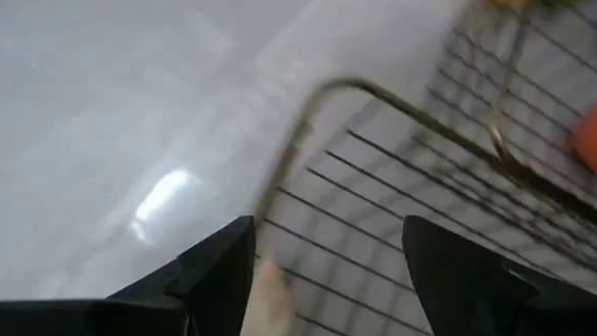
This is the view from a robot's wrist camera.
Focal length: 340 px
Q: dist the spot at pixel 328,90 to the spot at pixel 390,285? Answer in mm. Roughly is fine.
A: Looks like 166 millimetres.
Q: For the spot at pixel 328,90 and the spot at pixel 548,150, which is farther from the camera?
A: That's the spot at pixel 548,150.
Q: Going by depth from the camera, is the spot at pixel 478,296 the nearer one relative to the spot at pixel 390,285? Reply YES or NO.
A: YES
